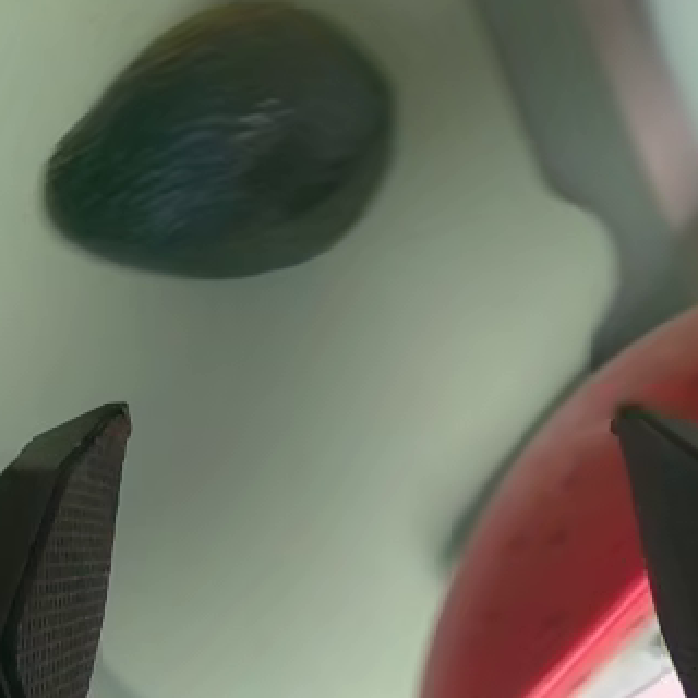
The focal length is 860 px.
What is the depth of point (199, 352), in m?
0.244
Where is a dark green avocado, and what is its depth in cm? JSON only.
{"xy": [232, 153], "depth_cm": 18.0}
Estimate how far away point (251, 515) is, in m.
0.247
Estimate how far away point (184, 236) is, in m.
0.198
